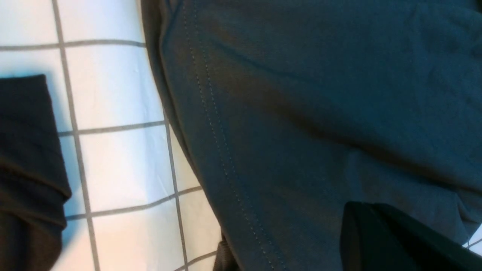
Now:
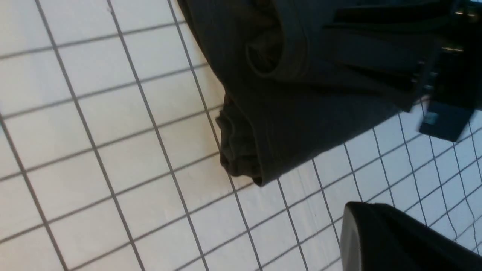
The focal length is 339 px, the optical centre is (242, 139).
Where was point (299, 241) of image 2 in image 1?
out of view
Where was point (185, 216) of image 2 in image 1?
out of view
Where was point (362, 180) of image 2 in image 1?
out of view
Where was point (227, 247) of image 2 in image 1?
out of view
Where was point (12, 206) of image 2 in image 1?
out of view
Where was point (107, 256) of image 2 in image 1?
out of view
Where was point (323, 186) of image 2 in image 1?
out of view
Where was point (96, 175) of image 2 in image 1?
out of view
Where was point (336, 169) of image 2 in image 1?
out of view
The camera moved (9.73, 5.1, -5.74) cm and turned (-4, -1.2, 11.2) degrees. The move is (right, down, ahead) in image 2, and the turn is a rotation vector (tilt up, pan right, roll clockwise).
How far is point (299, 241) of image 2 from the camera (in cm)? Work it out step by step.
Same point in image 1: out of view, so can't triangulate
Depth by eye ≈ 33.2 cm
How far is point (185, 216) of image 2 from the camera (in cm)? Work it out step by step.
Same point in image 1: out of view, so can't triangulate
Depth by eye ≈ 27.7 cm
